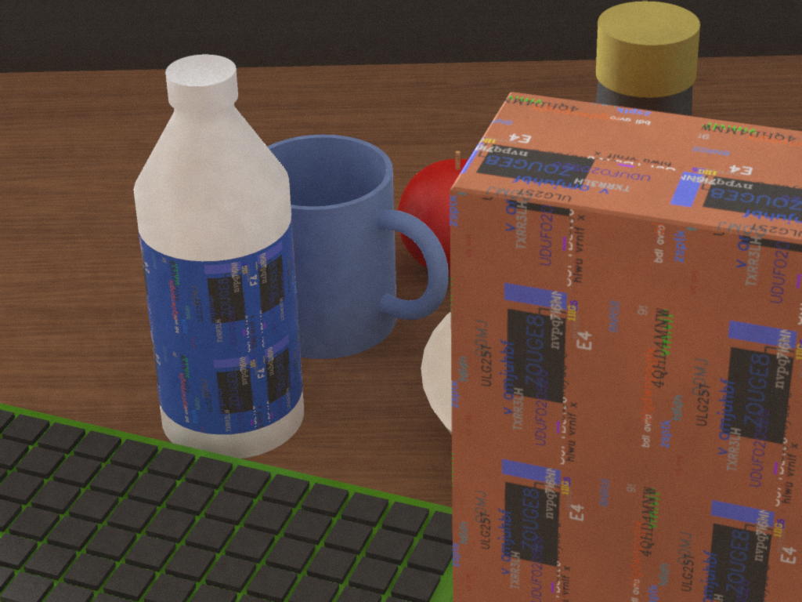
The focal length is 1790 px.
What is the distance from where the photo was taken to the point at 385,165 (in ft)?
2.94

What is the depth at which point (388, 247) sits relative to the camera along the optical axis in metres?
0.90

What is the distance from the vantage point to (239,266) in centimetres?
78.6

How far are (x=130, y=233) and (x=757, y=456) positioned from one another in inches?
23.61

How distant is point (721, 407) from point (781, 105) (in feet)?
2.26

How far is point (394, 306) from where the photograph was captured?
90.3 centimetres

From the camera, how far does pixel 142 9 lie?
1.22 meters

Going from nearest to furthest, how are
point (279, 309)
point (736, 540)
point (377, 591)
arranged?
point (736, 540) → point (377, 591) → point (279, 309)

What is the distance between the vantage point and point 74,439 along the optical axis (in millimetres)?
831

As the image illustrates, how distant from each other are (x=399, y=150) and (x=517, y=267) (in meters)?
0.63

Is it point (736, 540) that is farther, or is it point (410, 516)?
point (410, 516)

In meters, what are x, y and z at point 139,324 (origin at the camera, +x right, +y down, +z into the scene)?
(-0.136, 0.012, 0.938)

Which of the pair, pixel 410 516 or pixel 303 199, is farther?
pixel 303 199

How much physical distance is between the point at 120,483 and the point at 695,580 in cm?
36.7

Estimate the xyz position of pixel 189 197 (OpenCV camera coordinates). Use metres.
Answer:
(-0.091, -0.045, 0.771)

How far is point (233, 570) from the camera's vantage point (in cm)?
75.5

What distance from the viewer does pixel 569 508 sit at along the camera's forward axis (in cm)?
50.2
